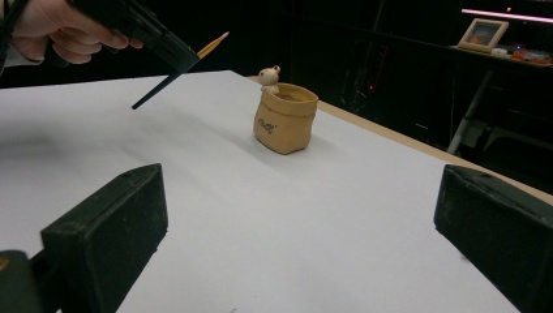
Estimate depth: the small tan pouch-shaped pot. [m] Format: JSON
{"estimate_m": 0.36}
What's the minimum gripper opening that fits around the small tan pouch-shaped pot? [m] Format: JSON
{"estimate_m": 0.08}
